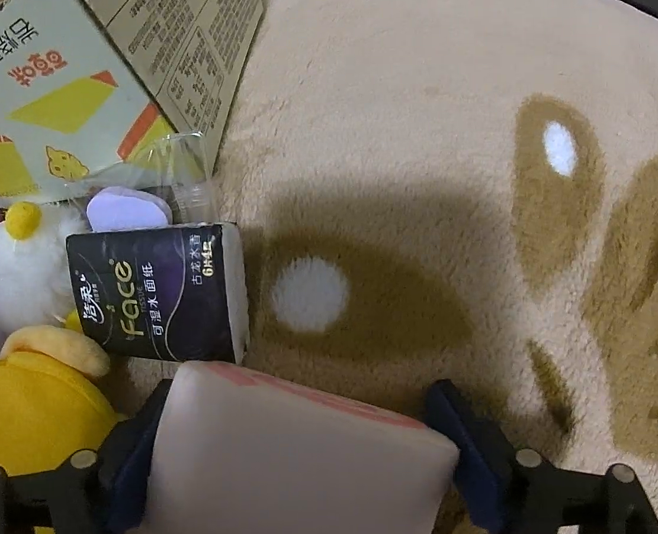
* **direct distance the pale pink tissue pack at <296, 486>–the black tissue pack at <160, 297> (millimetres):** 72
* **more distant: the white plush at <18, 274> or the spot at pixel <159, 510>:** white plush at <18, 274>
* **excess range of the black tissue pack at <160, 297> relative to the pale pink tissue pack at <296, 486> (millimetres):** 37
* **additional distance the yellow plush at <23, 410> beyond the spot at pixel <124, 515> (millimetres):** 23
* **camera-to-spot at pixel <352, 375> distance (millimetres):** 112
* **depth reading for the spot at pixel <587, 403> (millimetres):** 95
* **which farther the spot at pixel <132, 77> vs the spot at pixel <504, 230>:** spot at pixel <504, 230>
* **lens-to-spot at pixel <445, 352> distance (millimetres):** 110
